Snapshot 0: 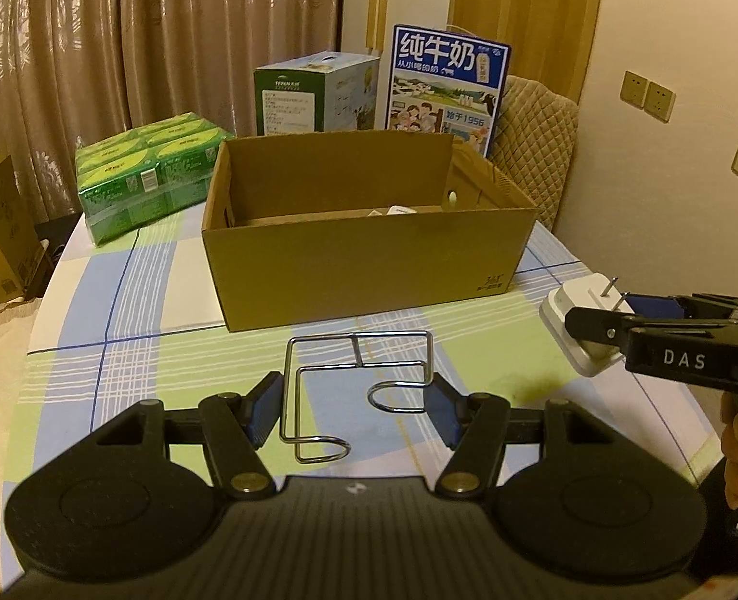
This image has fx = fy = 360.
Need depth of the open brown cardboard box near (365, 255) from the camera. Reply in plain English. Looks like 327 millimetres.
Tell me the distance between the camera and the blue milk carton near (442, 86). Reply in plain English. Depth: 594 millimetres.
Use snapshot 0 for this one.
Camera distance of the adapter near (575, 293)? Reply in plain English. 201 millimetres or so.
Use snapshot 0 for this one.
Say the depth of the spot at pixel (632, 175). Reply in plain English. 739 millimetres, roughly.
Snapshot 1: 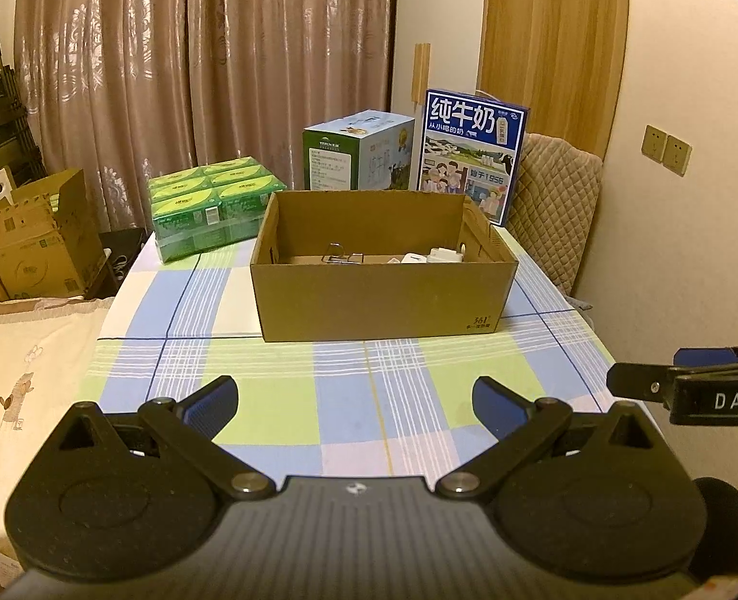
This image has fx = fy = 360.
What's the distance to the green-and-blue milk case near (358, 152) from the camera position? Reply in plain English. Its depth is about 597 millimetres.
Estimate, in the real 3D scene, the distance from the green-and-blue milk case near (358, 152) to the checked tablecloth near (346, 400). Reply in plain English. My estimate is 420 millimetres.
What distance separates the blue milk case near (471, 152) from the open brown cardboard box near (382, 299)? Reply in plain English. That's roughly 469 millimetres.
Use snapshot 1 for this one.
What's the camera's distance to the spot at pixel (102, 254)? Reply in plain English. Somewhere near 1135 millimetres.
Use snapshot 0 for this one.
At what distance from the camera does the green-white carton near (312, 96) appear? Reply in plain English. Depth: 465 millimetres.
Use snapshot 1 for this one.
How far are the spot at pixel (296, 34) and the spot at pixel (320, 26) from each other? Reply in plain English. Just about 105 millimetres.
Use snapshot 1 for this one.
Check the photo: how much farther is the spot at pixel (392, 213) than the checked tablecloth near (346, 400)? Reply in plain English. It's 185 millimetres deeper.
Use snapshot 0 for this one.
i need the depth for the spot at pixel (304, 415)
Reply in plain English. 300 millimetres.
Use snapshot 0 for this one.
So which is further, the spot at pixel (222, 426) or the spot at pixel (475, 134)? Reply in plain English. The spot at pixel (475, 134).
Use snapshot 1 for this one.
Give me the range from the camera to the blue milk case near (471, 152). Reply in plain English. I'd say 717 millimetres.
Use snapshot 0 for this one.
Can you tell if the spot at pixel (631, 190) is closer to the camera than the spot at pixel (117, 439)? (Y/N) N
